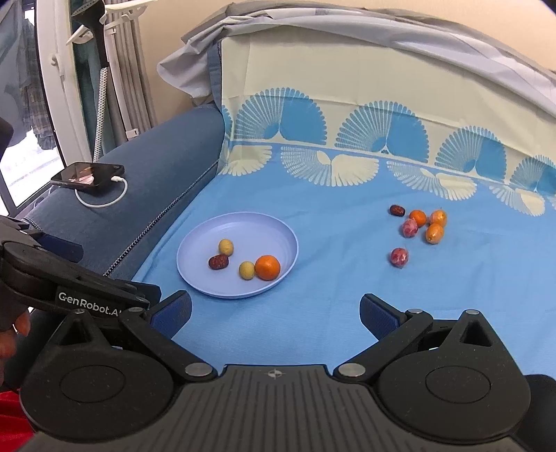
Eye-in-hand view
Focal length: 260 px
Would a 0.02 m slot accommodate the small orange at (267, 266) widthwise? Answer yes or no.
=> no
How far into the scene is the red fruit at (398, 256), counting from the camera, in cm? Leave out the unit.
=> 38.4
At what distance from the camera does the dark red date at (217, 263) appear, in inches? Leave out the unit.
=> 15.8
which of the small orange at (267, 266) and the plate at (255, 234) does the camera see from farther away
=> plate
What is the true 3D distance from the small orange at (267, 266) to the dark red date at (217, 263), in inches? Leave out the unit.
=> 3.3
